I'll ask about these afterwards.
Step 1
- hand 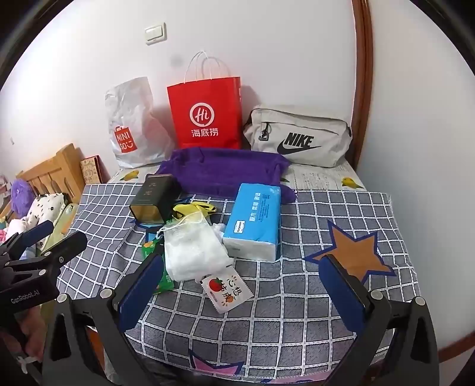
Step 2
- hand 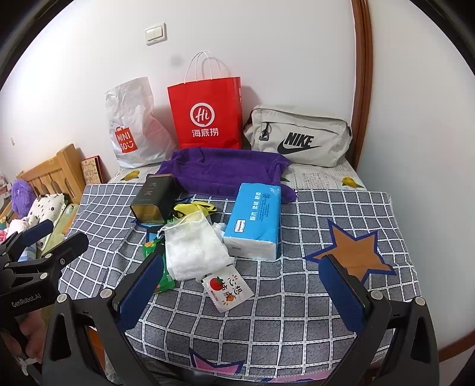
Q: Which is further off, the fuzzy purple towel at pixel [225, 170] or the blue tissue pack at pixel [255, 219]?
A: fuzzy purple towel
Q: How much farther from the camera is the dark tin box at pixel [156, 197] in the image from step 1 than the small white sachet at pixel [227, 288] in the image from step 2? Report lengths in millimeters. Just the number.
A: 109
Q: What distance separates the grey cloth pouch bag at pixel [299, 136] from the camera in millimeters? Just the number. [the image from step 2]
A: 530
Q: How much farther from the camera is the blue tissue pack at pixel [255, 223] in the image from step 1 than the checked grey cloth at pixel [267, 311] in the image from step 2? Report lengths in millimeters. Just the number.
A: 80
